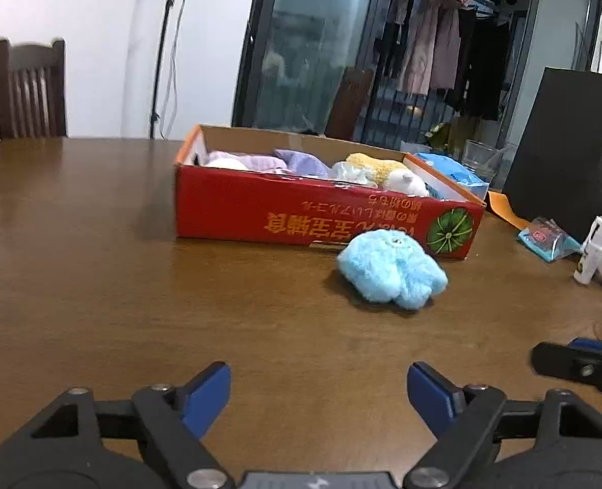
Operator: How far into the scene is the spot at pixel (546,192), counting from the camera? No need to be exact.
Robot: roughly 59 cm
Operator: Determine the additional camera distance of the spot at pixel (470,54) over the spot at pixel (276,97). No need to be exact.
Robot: roughly 89 cm
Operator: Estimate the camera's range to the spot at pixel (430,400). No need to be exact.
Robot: roughly 11 cm
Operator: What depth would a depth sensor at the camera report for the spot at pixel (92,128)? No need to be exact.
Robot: roughly 140 cm
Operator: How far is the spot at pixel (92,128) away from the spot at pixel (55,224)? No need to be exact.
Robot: roughly 133 cm
